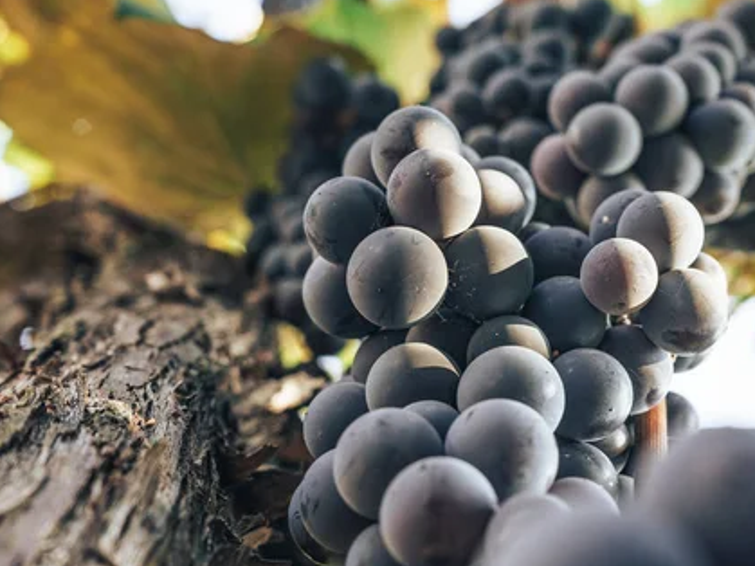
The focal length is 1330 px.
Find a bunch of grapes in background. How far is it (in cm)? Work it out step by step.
Pixel: (301, 175)
Endpoints: (276, 316), (341, 67)
Apparent size = sqrt((341 - 276)^2 + (316 - 67)^2) = 257 px
True size ≈ 6.9 cm
Depth = focal length * true size / apparent size = 1330 * 6.9 / 257 = 35.7 cm
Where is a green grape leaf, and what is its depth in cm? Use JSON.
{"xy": [159, 112], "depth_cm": 38.7}
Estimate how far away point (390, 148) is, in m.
0.260
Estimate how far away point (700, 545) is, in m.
0.194
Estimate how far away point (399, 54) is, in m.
0.448
